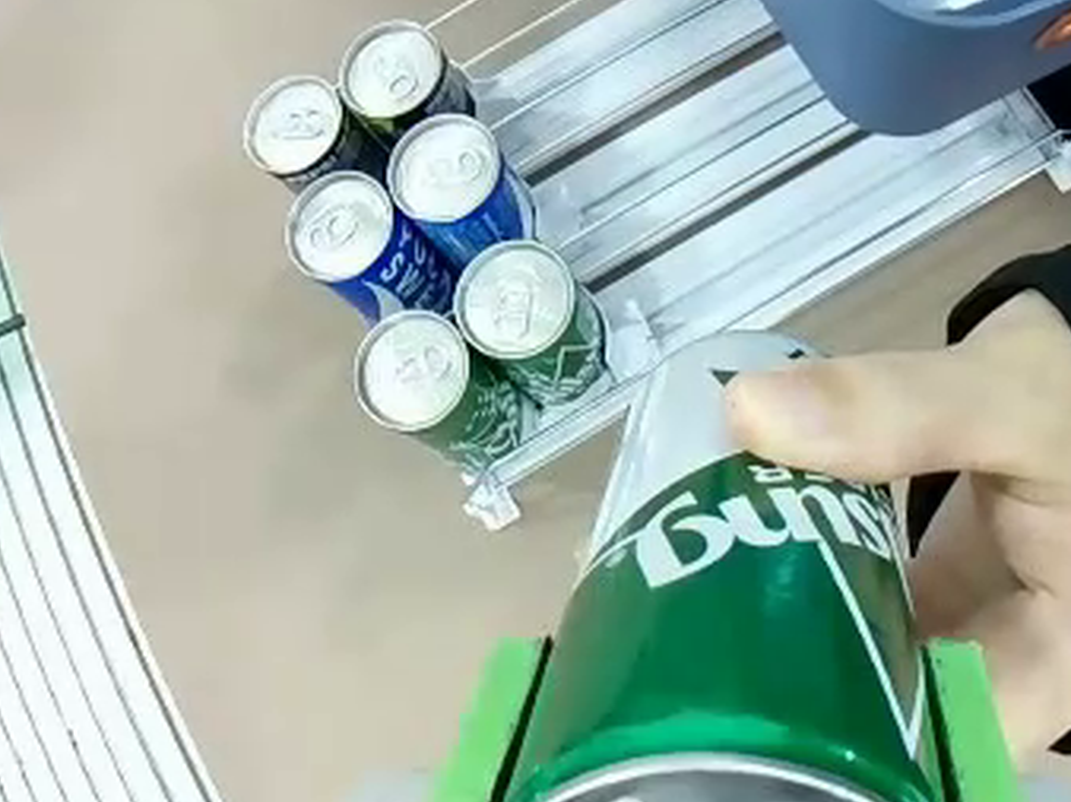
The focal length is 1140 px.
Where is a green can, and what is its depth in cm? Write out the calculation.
Location: (419, 381)
Edge pixels: (402, 429), (476, 355)
Span in the image = sqrt((476 - 402)^2 + (429 - 355)^2) = 105 px
Physical span: about 4.4 cm
Distance from the camera = focal length * physical span / span in the image = 1140 * 4.4 / 105 = 47.8 cm
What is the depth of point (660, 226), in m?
0.618
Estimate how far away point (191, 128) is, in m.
0.668
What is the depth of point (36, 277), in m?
0.658
